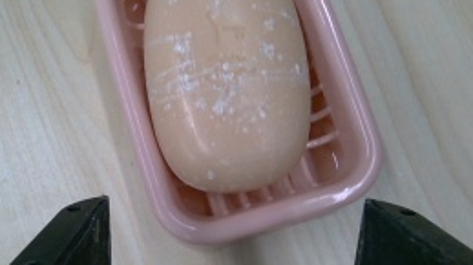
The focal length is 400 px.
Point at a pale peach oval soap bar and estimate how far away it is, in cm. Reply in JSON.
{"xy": [225, 64], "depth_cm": 13.4}
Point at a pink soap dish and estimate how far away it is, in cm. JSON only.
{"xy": [207, 218], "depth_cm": 14.1}
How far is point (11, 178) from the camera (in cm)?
17.8
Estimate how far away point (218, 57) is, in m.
0.135
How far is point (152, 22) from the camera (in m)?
0.143
